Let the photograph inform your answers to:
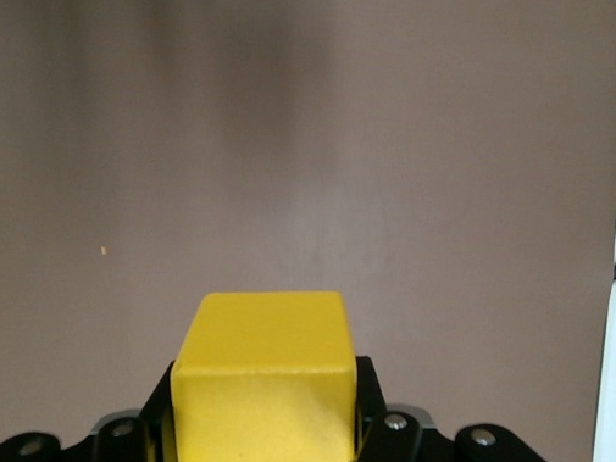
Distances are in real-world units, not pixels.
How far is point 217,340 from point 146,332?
350 mm

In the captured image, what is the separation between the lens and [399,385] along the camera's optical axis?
478 millimetres

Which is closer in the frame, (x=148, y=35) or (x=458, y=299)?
(x=148, y=35)

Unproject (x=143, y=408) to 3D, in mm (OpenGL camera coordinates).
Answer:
(-44, -47, -127)

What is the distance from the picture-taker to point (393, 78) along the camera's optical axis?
0.41 metres

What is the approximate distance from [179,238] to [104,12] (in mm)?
206

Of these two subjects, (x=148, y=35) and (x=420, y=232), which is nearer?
(x=148, y=35)

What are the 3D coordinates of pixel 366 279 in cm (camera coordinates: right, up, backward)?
(5.5, -4.6, -45.1)

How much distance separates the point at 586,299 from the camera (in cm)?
45.8

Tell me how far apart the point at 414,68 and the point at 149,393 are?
1.305 feet

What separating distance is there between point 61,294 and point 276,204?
222mm

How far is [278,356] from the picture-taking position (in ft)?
0.43

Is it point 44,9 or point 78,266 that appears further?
point 78,266

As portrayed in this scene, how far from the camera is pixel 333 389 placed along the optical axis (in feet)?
0.42

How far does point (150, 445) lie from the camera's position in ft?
0.38

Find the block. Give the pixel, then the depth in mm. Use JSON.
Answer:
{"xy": [262, 396], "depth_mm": 127}

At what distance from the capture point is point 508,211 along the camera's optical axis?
1.435 feet

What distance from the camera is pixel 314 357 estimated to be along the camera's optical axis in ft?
0.43
